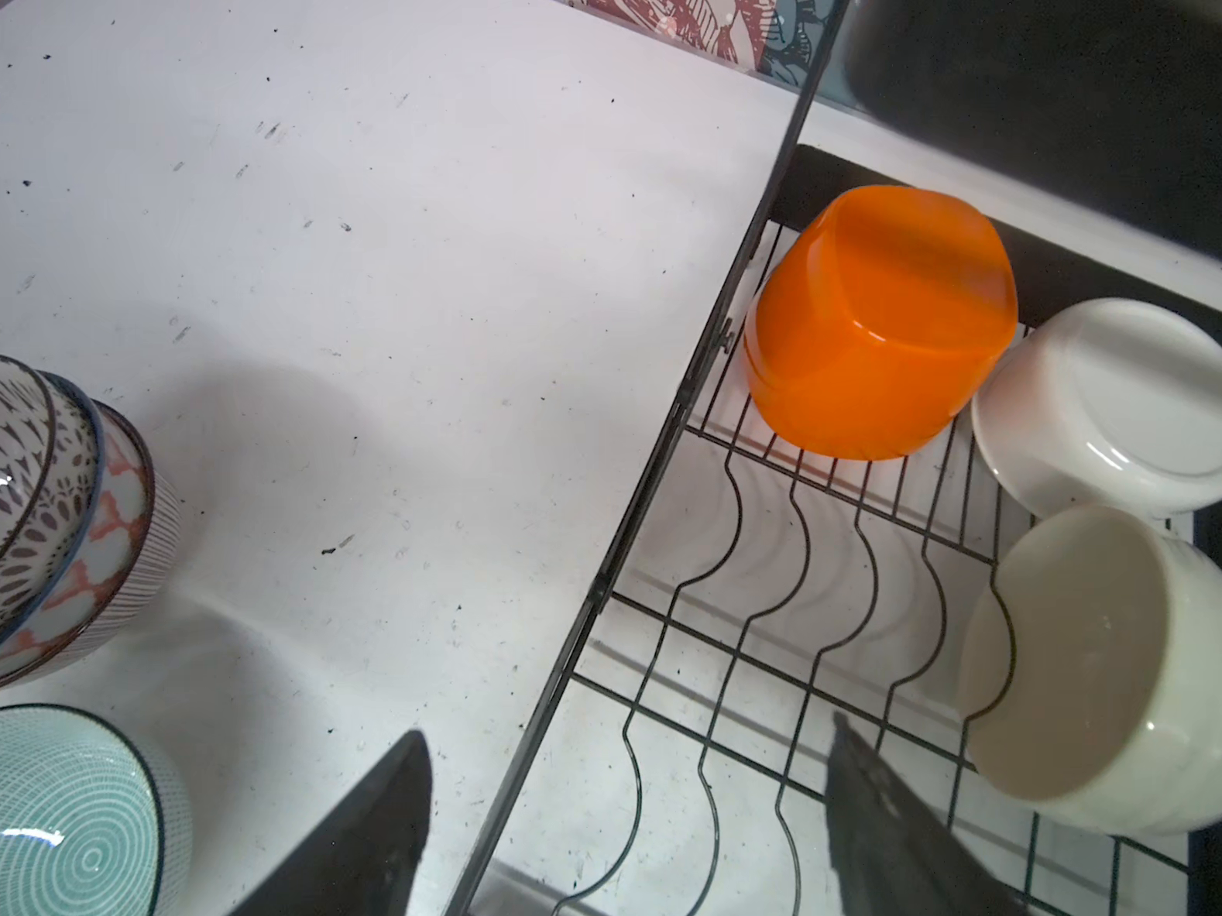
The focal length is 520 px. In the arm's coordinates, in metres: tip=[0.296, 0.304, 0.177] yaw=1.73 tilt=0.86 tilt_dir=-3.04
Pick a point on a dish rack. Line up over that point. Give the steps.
Dish rack: pixel (787, 585)
Spot straight below the gripper: (605, 713)
Offset right in the picture ≈ 0.094 m
Offset up in the picture ≈ 0.056 m
Picture right, in the arm's axes = (cos(yaw), sin(yaw)) = (cos(1.73), sin(1.73)) = (-0.159, 0.987)
Picture up, in the arm's axes = (-sin(yaw), cos(yaw)) = (-0.987, -0.159)
Move = offset right × picture right + offset up × picture up = 0.094 × (-0.159, 0.987) + 0.056 × (-0.987, -0.159) = (-0.070, 0.084) m
Target = tip + move = (0.296, 0.304) + (-0.070, 0.084) = (0.226, 0.388) m
Distance to move = √((-0.070)² + 0.084²) = 0.109 m
Lined up to begin with (within 0.02 m)? 0.109 ≥ 0.02, so no
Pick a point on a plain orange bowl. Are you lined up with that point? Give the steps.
Plain orange bowl: pixel (880, 327)
Spot straight below the gripper: (605, 713)
Offset right in the picture ≈ 0.107 m
Offset up in the picture ≈ 0.137 m
Picture right, in the arm's axes = (cos(yaw), sin(yaw)) = (cos(1.73), sin(1.73)) = (-0.159, 0.987)
Picture up, in the arm's axes = (-sin(yaw), cos(yaw)) = (-0.987, -0.159)
Move = offset right × picture right + offset up × picture up = 0.107 × (-0.159, 0.987) + 0.137 × (-0.987, -0.159) = (-0.152, 0.084) m
Target = tip + move = (0.296, 0.304) + (-0.152, 0.084) = (0.144, 0.388) m
Distance to move = √((-0.152)² + 0.084²) = 0.174 m
Lined up (within 0.02 m)? 0.174 ≥ 0.02, so no
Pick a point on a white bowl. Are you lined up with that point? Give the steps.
White bowl: pixel (1134, 733)
Spot straight below the gripper: (605, 713)
Offset right in the picture ≈ 0.159 m
Offset up in the picture ≈ -0.003 m
Picture right, in the arm's axes = (cos(yaw), sin(yaw)) = (cos(1.73), sin(1.73)) = (-0.159, 0.987)
Picture up, in the arm's axes = (-sin(yaw), cos(yaw)) = (-0.987, -0.159)
Move = offset right × picture right + offset up × picture up = 0.159 × (-0.159, 0.987) + (-0.003) × (-0.987, -0.159) = (-0.022, 0.157) m
Target = tip + move = (0.296, 0.304) + (-0.022, 0.157) = (0.274, 0.461) m
Distance to move = √((-0.022)² + 0.157²) = 0.159 m
Lined up (within 0.02 m)? 0.159 ≥ 0.02, so no
